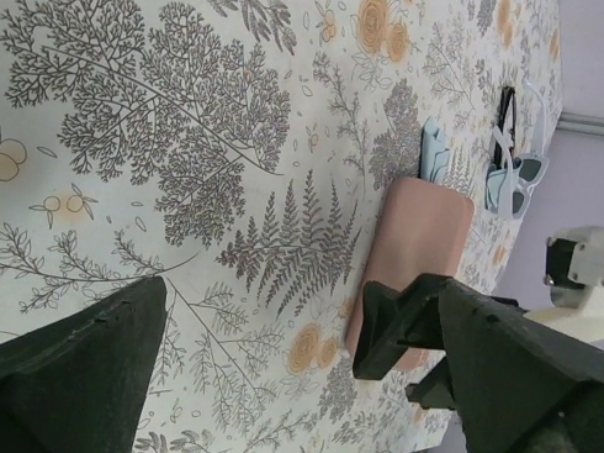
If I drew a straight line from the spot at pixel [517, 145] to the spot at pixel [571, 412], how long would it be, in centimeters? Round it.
74 cm

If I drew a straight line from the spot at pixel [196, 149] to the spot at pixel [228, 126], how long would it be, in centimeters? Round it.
2 cm

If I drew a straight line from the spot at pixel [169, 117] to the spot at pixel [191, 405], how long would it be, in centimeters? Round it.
16 cm

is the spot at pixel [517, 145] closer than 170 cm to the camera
yes

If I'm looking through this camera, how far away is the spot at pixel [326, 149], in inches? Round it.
The spot at pixel [326, 149] sits about 12 in away.

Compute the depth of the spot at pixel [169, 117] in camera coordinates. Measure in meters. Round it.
It's about 0.21 m away.

